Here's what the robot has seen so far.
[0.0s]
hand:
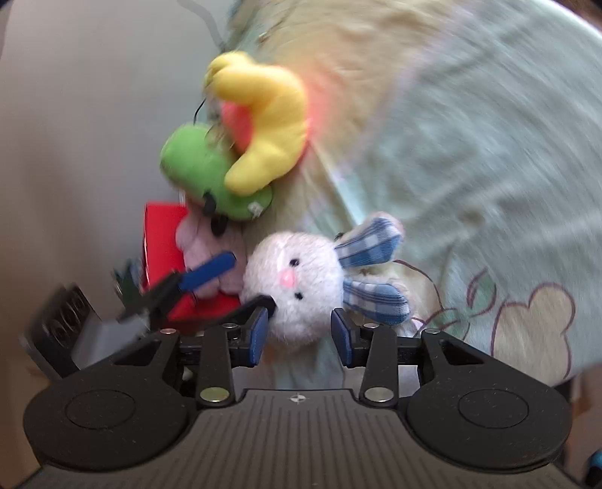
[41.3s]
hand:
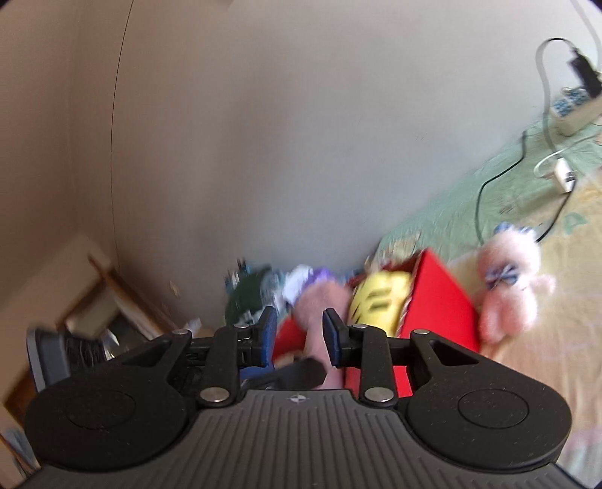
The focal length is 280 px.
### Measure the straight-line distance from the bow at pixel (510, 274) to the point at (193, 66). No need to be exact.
0.90 metres.

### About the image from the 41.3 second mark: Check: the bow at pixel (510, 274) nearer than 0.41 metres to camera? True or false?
True.

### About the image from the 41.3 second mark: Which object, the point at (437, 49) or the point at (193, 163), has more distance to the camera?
The point at (193, 163).

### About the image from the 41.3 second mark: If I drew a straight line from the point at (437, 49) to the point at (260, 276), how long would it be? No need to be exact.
0.81 metres.

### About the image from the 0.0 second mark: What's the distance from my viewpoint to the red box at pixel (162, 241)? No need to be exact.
0.35 metres.

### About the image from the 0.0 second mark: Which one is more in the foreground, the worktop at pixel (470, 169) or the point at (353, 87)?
The worktop at pixel (470, 169).

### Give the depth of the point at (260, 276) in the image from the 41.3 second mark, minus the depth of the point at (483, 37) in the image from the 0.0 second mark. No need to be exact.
0.82 metres.

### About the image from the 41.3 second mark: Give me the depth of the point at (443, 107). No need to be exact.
0.49 metres.

